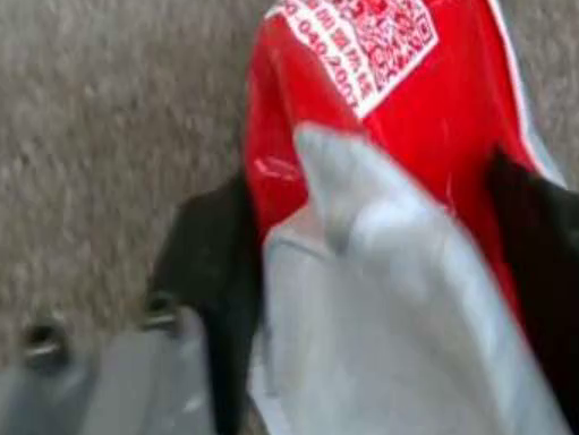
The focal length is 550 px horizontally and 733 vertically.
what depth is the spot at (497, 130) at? 12.0cm
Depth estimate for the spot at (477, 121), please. 11.8cm
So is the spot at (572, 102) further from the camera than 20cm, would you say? no
